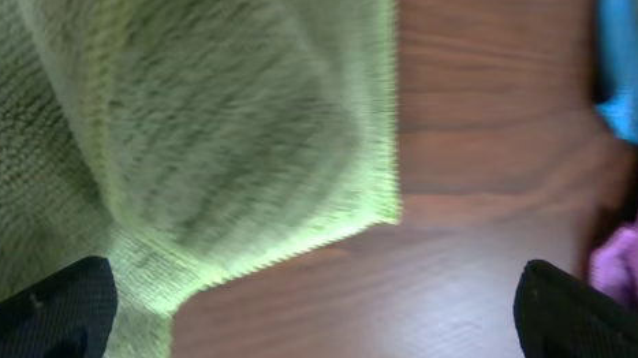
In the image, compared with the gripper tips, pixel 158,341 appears lower.
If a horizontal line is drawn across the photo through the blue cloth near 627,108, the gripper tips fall below it.
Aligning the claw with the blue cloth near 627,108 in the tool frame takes 203 mm right and 42 mm down.
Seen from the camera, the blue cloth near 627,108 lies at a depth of 280 mm.
